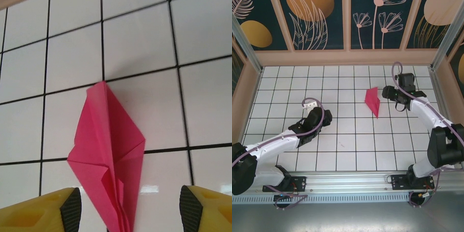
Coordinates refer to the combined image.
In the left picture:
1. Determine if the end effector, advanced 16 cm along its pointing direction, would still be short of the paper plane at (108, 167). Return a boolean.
False
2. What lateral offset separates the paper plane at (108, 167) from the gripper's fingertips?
About 0.023 m to the left, I think.
